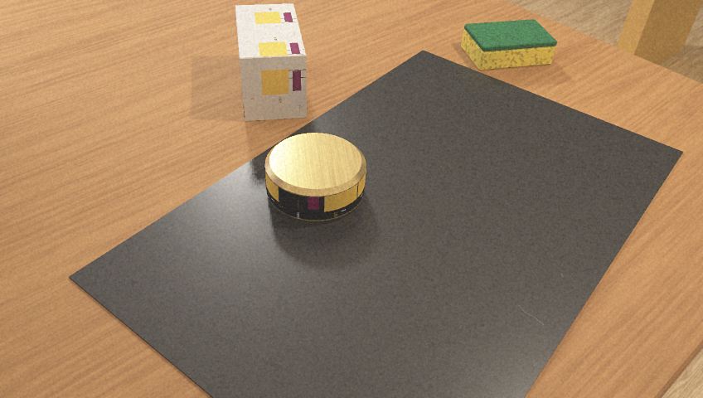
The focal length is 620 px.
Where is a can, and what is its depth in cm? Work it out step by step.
Pixel: (315, 177)
Opposite edges: (265, 177), (365, 177)
Span in pixels = 365 - 265 = 100 px
Real span ≈ 8.1 cm
Distance from the camera = focal length * real span / span in pixels = 620 * 8.1 / 100 = 50.2 cm
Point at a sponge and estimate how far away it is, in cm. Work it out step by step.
Pixel: (508, 44)
Opposite edges: (462, 47), (556, 41)
Span in pixels = sqrt((556 - 462)^2 + (47 - 41)^2) = 94 px
Real span ≈ 10.8 cm
Distance from the camera = focal length * real span / span in pixels = 620 * 10.8 / 94 = 71.2 cm
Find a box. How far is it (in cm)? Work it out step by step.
Pixel: (271, 62)
Opposite edges: (239, 63), (306, 58)
Span in pixels = sqrt((306 - 239)^2 + (63 - 58)^2) = 67 px
Real span ≈ 6.2 cm
Distance from the camera = focal length * real span / span in pixels = 620 * 6.2 / 67 = 57.4 cm
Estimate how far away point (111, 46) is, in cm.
72.7
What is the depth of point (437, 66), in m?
0.72
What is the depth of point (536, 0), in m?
2.63
